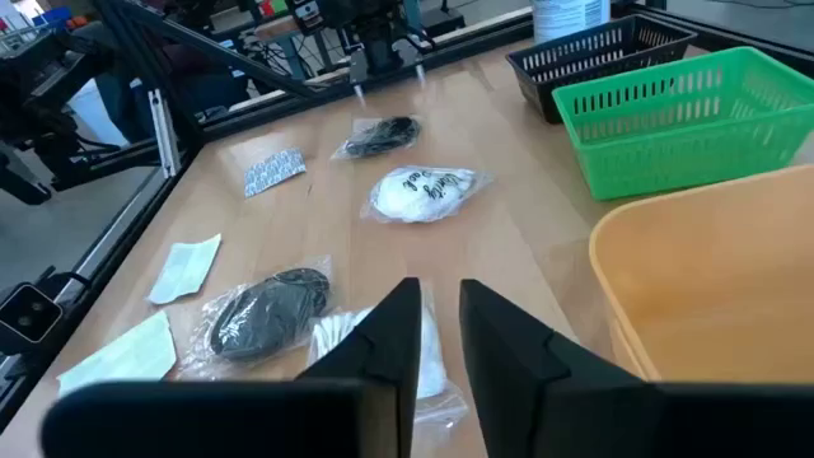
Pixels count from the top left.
(1) How much left-right adjustment before the fingers are lined up with the green tray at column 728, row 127? I need it in centimetres.
Solution: right: 19.9
(2) Looking through the wrist camera, do I go up or down to face the green tray head-on?
Solution: up
(3) How far must the jaws travel forward to reach the level of the green tray? I need it in centimetres.
Solution: 17.6
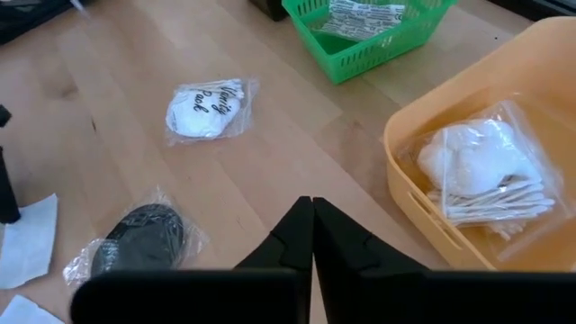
(4) How much left-right adjustment before the fingers are lined up with the green tray at column 346, row 58? I need it in centimetres.
Solution: right: 5.0
(5) Looking through the wrist camera, do I go up or down to face the orange tray at column 525, row 73 head-on?
Solution: up
(6) How far must the jaws travel forward to reach the level of the orange tray at column 525, row 73? I need it in centimetres.
Solution: 18.5
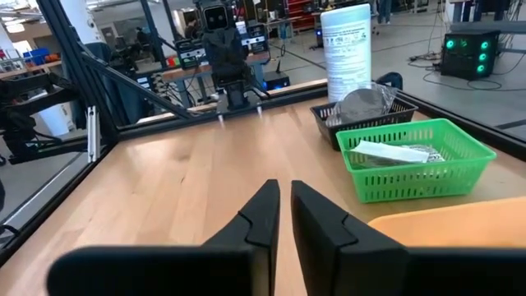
(7) How much left-right adjustment before the fingers are lined up with the green basket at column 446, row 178? I need it in centimetres.
Solution: right: 19.9
(8) How far must the jaws travel forward to reach the level of the green basket? I need it in centimetres.
Solution: 17.3
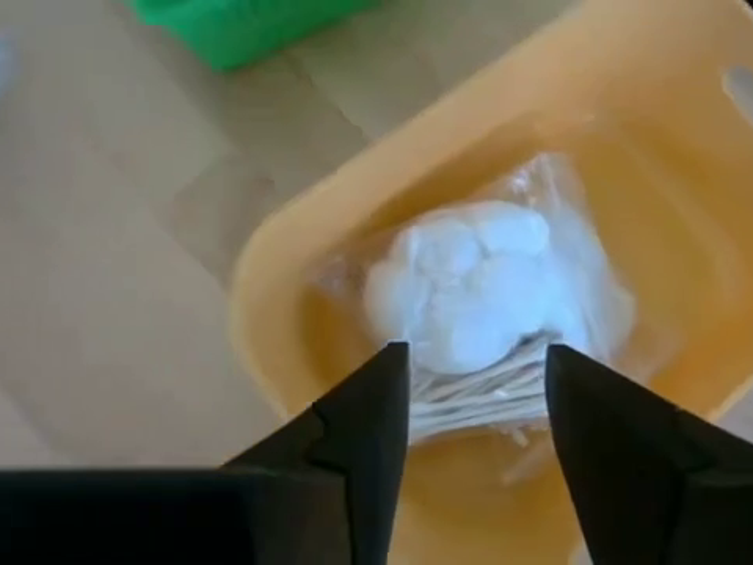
(9) How much left-right adjustment before the fingers are lined up with the green tray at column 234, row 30? I need it in centimetres.
Solution: left: 9.7
(10) How far must the jaws travel forward to reach the level of the green tray? I need it in centimetres.
Solution: 14.4
